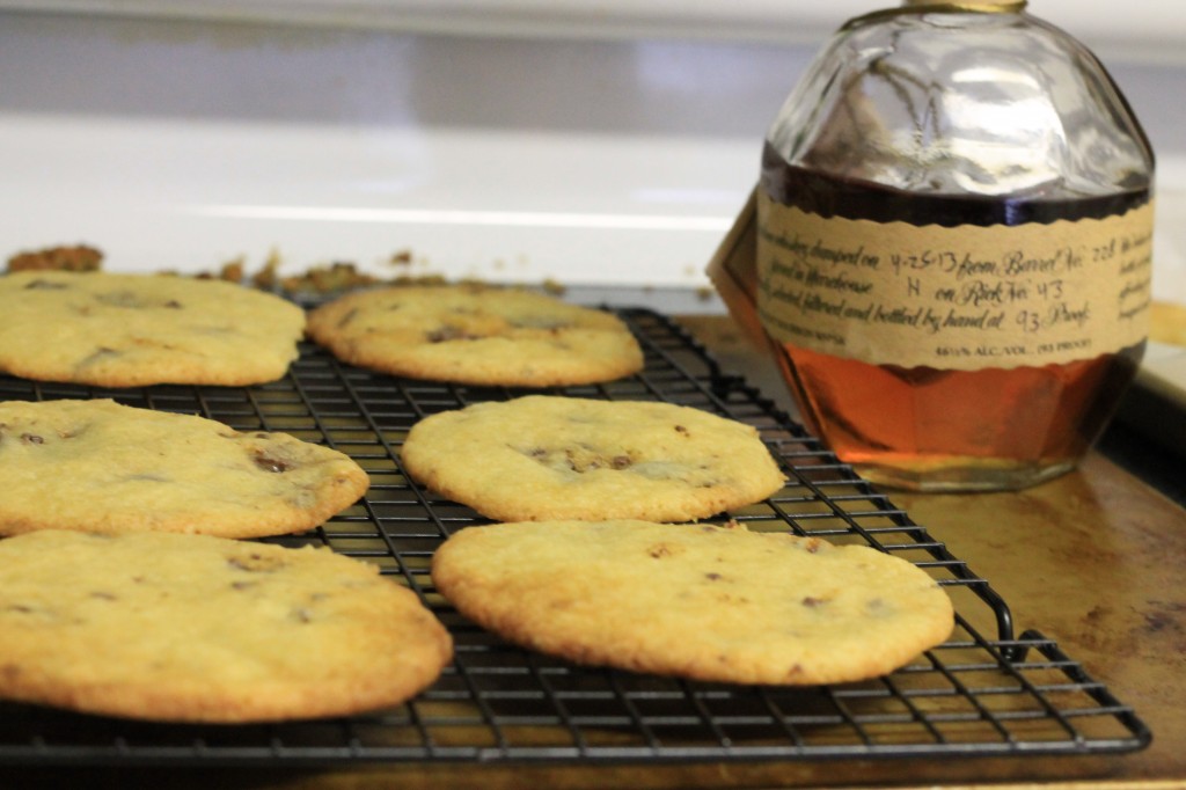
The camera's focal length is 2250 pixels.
Range to point (136, 547)?
A) 207 millimetres
B) 439 millimetres
Answer:
B
Which one is closer up, the cookie with cracked surface seen at (695, 599) or the handwritten paper label?
A) the cookie with cracked surface
B) the handwritten paper label
Answer:
A
Quick one: depth of point (584, 490)?
A) 724 millimetres
B) 488 millimetres
C) 1597 millimetres
D) 1075 millimetres
Answer:
B
checking depth order, point (170, 624) or point (141, 257) nearer the camera?
A) point (170, 624)
B) point (141, 257)
Answer:
A
For the log: distance between the cookie with cracked surface seen at (695, 599) and the handwritten paper label seen at (956, 290)?
A) 128 millimetres
B) 252 millimetres
C) 65 millimetres
Answer:
A
